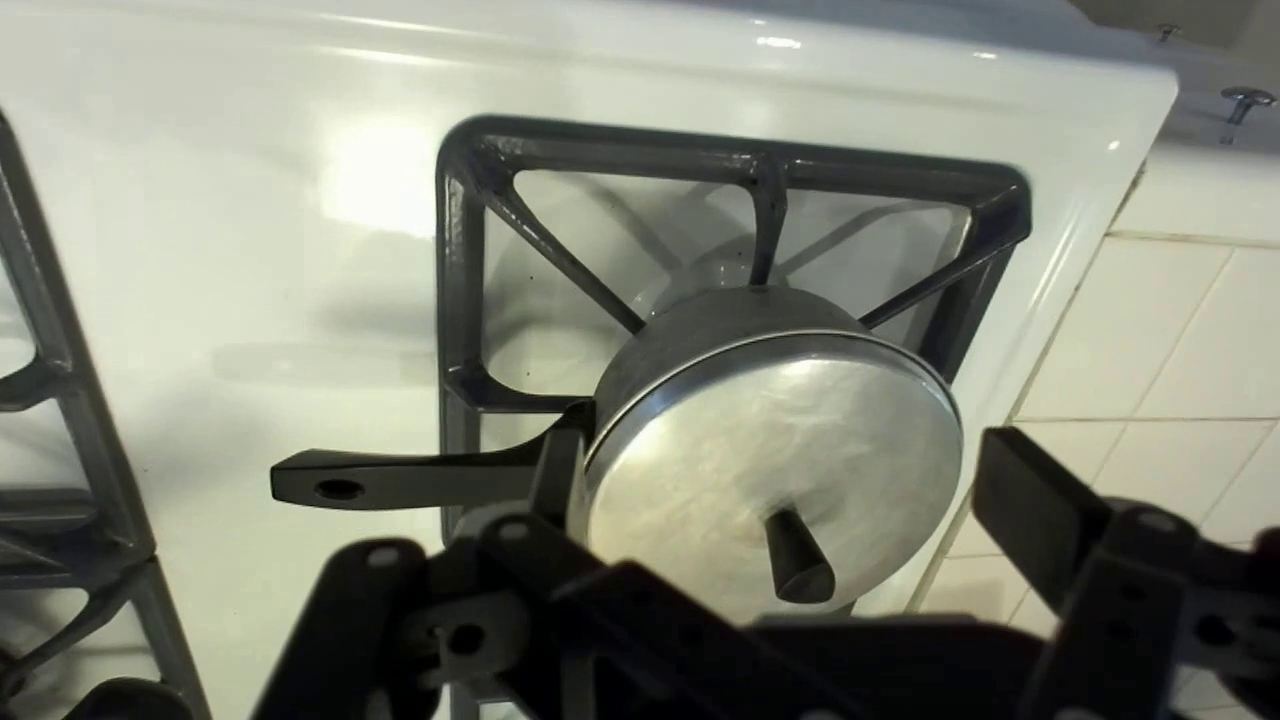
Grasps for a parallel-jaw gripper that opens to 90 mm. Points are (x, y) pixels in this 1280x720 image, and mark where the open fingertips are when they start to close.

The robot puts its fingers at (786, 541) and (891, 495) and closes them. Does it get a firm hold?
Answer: No

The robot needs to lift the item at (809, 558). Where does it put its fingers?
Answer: [[732, 560], [837, 516]]

